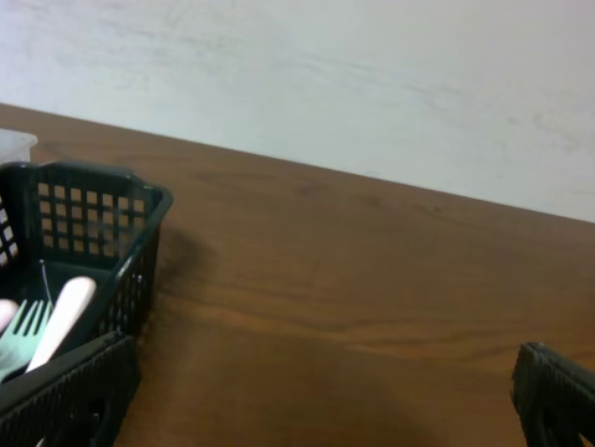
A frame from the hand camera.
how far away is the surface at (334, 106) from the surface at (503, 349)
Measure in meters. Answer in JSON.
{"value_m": 0.379}
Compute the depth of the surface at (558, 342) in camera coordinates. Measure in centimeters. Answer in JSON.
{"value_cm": 36.7}
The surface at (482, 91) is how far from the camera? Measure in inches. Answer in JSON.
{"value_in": 21.2}
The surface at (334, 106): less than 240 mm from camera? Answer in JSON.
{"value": false}
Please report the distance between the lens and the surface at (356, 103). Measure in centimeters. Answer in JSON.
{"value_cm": 56.3}
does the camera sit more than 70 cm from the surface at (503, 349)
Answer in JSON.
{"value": false}
